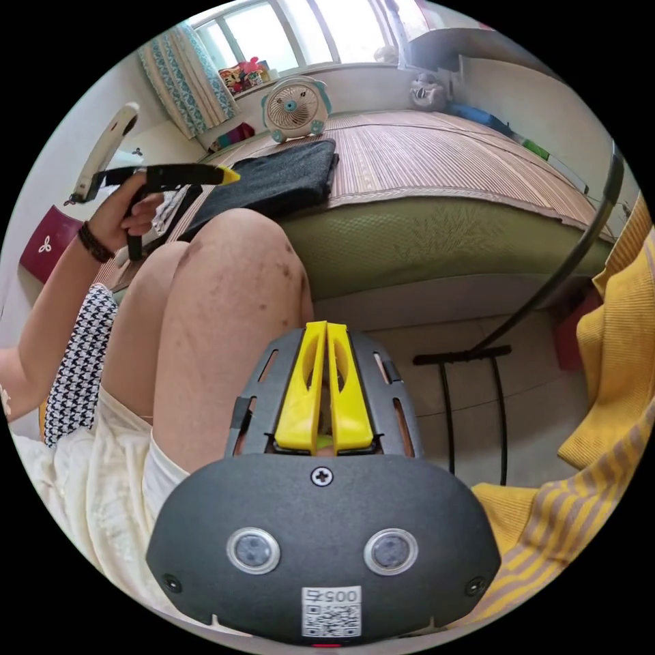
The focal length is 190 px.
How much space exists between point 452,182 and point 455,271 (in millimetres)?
193

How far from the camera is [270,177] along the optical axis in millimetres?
420

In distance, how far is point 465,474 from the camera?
0.50m

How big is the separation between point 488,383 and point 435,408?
270 mm

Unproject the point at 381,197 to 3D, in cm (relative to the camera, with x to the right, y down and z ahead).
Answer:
(9.7, -24.9, 30.1)

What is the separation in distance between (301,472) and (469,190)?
0.48 metres

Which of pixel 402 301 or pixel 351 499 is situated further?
pixel 402 301

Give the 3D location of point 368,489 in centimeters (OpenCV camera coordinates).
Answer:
(1.1, 4.3, 4.2)

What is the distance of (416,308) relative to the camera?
2.190ft

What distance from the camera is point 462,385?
0.65 meters

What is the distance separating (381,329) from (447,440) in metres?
0.54

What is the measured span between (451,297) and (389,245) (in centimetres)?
42.7

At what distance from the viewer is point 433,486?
4.0 centimetres

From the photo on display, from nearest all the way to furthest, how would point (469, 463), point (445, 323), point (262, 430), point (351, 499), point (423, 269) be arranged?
point (351, 499)
point (262, 430)
point (423, 269)
point (469, 463)
point (445, 323)

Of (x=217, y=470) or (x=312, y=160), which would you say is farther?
(x=312, y=160)

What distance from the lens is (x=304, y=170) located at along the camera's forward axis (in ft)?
1.27

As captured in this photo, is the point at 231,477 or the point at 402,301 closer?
the point at 231,477

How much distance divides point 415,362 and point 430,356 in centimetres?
6.8

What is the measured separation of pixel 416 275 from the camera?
0.37m

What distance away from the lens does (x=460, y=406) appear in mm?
620

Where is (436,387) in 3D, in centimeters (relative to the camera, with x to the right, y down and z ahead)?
(42.7, 22.2, 67.6)

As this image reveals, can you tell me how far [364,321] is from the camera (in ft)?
2.49

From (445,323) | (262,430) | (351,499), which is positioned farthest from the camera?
(445,323)
